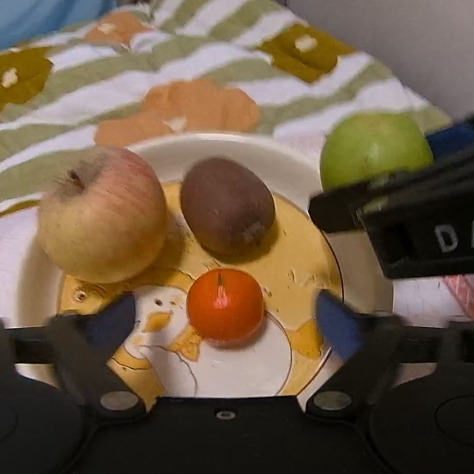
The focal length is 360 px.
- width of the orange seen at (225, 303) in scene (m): 0.04
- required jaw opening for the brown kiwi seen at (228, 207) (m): 0.05
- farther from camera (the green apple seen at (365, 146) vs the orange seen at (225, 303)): orange
